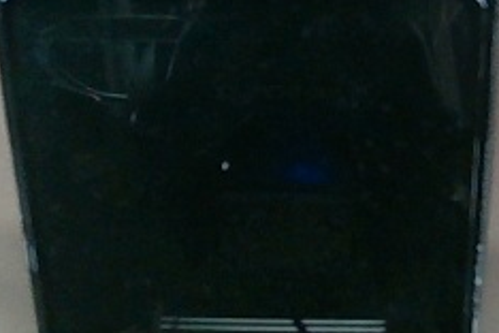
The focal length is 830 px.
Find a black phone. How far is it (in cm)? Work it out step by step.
Position in the image: (248, 133)
Edge pixels: (33, 273), (478, 273)
Size in pixels = 478 - 33 = 445 px
True size ≈ 7.0 cm
Distance = focal length × true size / size in pixels = 830 × 7.0 / 445 = 13.1 cm
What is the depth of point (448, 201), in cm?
12.3
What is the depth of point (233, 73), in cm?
11.8
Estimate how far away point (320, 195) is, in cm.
12.3
